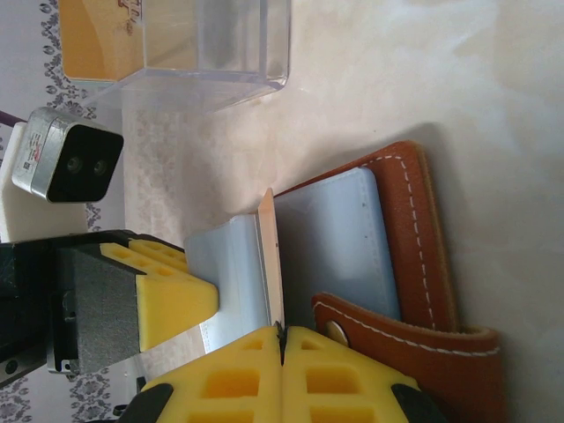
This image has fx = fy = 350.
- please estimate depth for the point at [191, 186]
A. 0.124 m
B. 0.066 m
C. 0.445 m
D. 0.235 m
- D
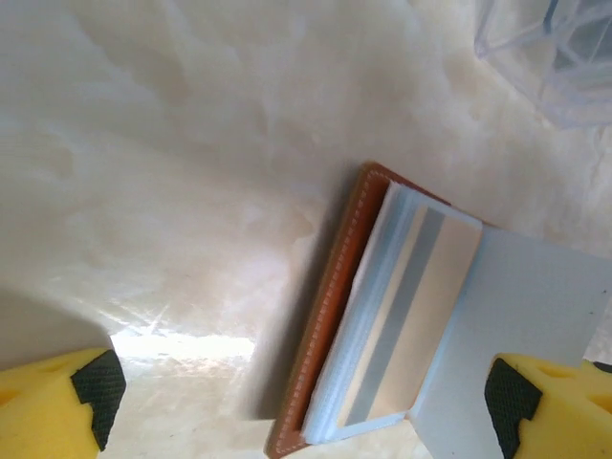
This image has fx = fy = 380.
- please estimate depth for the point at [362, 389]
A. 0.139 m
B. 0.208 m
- A
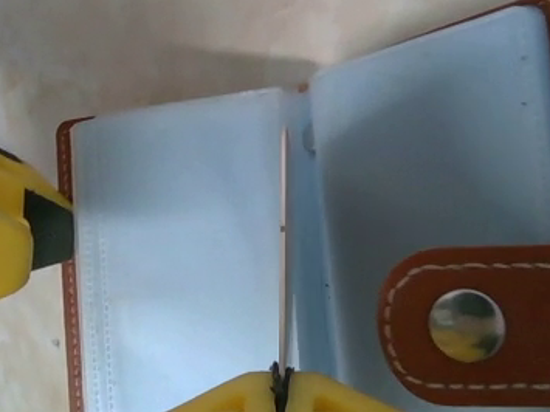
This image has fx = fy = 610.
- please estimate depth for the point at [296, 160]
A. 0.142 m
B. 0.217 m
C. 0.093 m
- A
